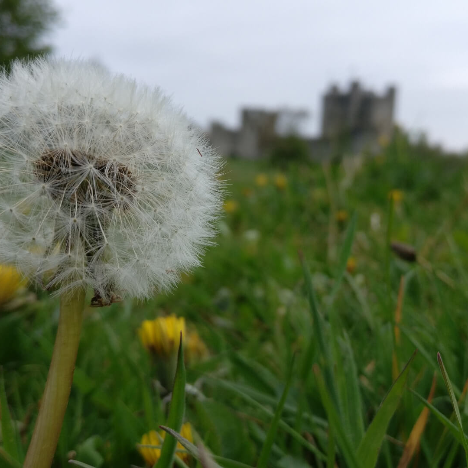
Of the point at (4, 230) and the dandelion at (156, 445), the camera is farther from the dandelion at (156, 445).
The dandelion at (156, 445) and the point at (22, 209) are 13 cm apart.
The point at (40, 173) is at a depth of 23 cm.
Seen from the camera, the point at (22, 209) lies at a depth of 24 cm.
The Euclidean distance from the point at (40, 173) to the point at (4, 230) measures 3 cm.
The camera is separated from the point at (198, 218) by 26 cm.
